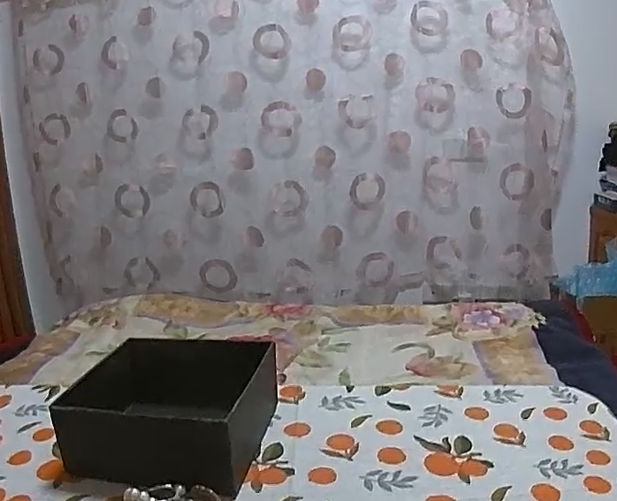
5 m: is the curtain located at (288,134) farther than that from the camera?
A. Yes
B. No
B
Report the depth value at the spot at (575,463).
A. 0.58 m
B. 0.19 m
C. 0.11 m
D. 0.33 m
D
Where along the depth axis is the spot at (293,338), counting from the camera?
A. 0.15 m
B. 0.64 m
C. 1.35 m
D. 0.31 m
C
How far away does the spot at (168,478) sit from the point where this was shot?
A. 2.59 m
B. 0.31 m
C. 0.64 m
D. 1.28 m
B
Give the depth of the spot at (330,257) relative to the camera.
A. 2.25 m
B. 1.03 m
A
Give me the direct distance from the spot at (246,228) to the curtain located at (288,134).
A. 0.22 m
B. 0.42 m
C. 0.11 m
B
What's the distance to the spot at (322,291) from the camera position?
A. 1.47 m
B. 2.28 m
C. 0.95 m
B
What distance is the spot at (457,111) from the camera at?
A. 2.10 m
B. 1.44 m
A
